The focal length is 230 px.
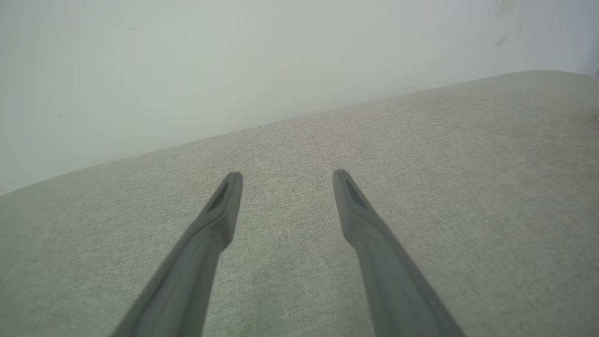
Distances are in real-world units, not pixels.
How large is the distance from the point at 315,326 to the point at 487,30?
2.493ft

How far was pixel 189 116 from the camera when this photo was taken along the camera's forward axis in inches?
19.97

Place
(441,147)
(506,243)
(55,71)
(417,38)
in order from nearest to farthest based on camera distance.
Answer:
(506,243) → (441,147) → (55,71) → (417,38)

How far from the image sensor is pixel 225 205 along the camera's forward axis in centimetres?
8.7

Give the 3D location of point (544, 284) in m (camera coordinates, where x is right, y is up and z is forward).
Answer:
(0.141, -0.071, 0.121)

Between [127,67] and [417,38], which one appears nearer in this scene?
[127,67]

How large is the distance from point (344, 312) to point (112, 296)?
0.15 metres

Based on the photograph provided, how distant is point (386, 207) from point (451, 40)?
581 millimetres

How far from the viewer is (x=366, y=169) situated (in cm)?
22.1

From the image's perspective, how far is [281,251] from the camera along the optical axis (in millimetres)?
161

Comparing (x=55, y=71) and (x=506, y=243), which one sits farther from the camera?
(x=55, y=71)

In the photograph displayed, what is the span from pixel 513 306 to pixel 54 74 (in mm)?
695

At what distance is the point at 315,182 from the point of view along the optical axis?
0.22m

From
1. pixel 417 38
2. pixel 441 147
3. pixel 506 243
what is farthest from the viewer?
pixel 417 38

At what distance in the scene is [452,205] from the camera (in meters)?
0.17

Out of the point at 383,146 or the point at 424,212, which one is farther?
the point at 383,146

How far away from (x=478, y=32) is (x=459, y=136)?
50.5cm

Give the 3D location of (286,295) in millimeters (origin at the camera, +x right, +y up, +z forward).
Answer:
(-7, -81, 136)

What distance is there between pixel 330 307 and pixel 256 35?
47.6 centimetres

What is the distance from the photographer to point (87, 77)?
1.385 ft

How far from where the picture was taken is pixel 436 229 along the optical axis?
158 mm

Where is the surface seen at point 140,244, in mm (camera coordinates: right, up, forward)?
(-129, -67, 182)

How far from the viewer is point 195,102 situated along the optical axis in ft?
1.62
